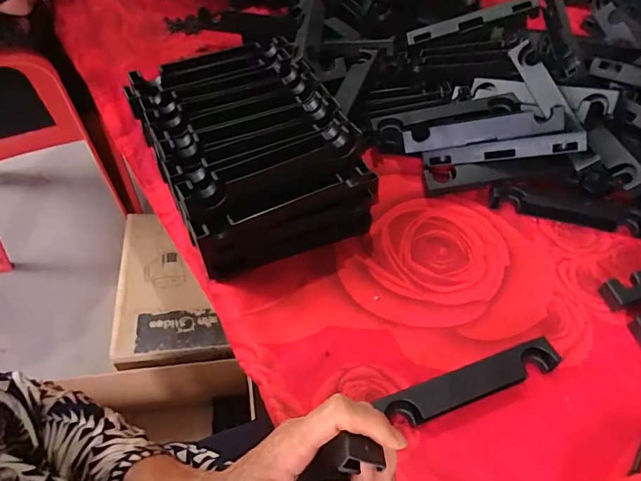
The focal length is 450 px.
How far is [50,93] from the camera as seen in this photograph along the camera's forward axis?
2.628 ft

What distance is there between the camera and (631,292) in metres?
0.49

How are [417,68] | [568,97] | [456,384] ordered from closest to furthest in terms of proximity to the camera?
1. [456,384]
2. [568,97]
3. [417,68]

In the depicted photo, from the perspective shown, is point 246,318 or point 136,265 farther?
point 136,265

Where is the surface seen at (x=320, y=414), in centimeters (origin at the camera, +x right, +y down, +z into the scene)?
(0.0, 9.8, 25.8)

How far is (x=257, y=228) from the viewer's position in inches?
18.33

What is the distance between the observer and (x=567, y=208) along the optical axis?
1.869ft

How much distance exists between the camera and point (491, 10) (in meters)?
0.69

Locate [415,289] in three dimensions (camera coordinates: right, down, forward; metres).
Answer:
(0.107, 0.055, 0.506)

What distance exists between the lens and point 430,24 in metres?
0.74

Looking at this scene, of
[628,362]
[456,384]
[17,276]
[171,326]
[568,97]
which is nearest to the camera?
[456,384]

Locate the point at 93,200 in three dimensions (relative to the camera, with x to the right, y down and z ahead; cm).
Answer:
(-59.6, -10.6, 122.1)

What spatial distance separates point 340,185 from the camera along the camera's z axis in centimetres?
48.4

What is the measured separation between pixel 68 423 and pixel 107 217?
0.95 meters

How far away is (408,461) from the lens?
0.39 metres

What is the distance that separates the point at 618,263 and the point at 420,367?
298mm

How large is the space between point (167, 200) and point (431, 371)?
1.569 ft

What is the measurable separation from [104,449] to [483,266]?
1.369 feet

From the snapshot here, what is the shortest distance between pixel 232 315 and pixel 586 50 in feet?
2.00

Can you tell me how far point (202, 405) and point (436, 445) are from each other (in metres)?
0.58

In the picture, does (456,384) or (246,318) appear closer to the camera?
(456,384)

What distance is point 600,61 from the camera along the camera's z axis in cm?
62.8

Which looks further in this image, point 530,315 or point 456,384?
point 530,315
